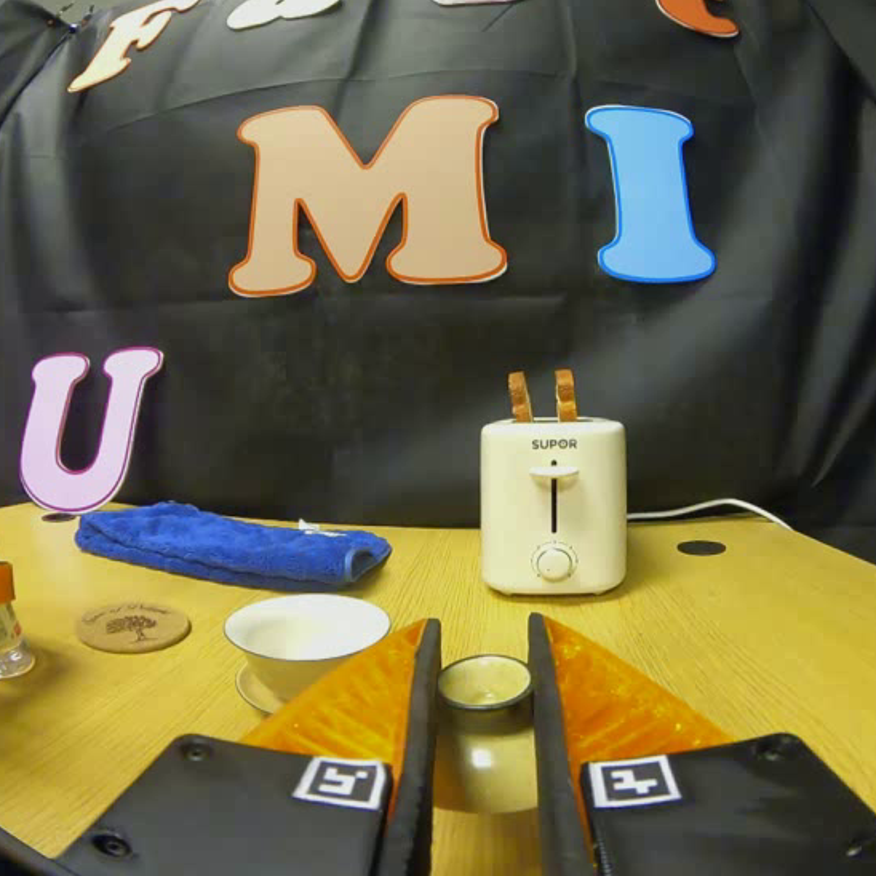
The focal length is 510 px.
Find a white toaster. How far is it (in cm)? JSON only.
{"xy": [550, 472], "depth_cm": 42.1}
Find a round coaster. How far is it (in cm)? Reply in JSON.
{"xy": [131, 627], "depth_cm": 28.6}
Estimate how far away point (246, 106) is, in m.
0.648
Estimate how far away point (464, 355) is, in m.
0.697
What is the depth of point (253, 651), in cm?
21.4
